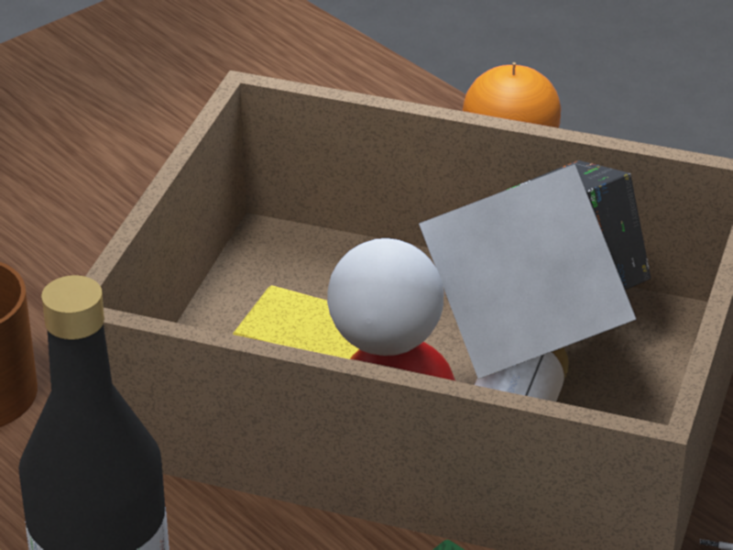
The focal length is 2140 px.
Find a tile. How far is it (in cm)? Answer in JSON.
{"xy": [527, 271], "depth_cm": 137.0}
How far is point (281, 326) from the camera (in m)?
1.481
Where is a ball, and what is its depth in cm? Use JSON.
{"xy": [385, 297], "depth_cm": 133.0}
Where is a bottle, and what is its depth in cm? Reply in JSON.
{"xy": [88, 442], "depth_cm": 110.5}
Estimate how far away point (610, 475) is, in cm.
128.6
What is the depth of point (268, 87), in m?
1.558
